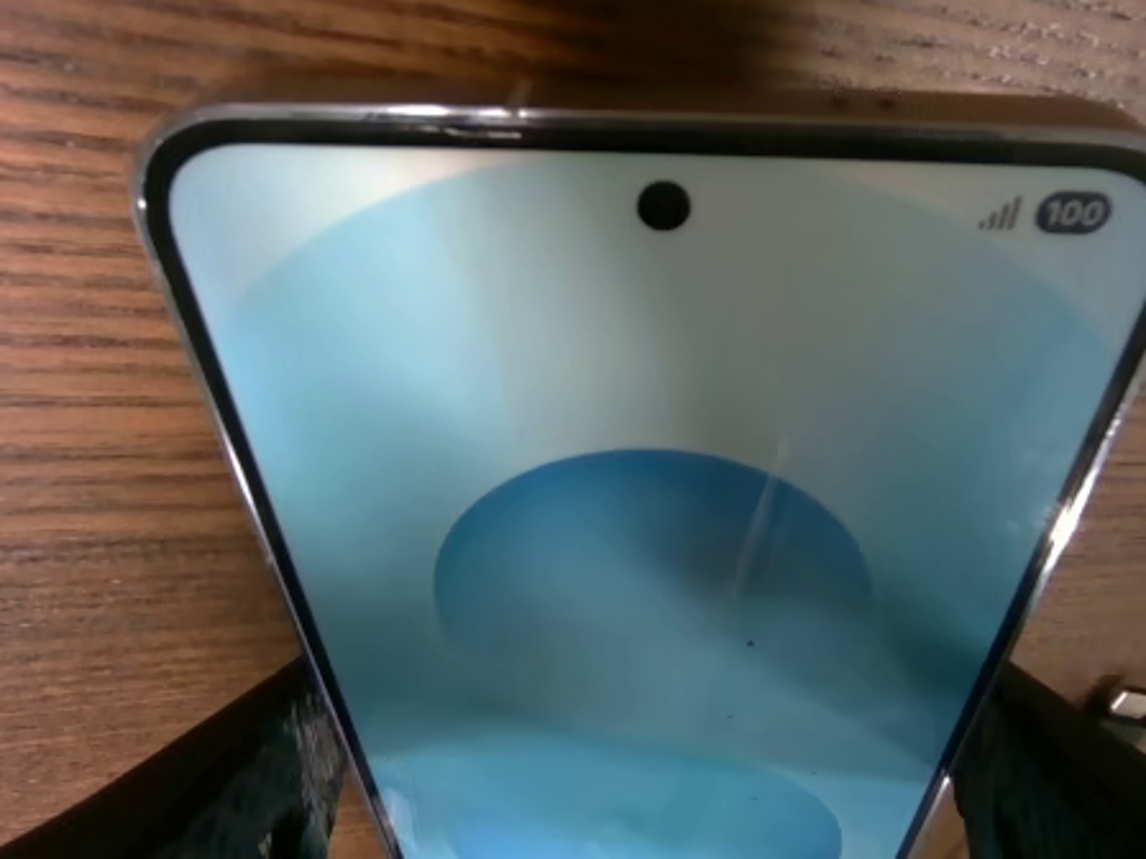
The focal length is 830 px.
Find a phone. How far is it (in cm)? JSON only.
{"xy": [668, 371], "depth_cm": 6.2}
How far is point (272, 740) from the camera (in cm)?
7.6
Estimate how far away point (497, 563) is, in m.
0.073
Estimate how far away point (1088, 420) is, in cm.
6.5
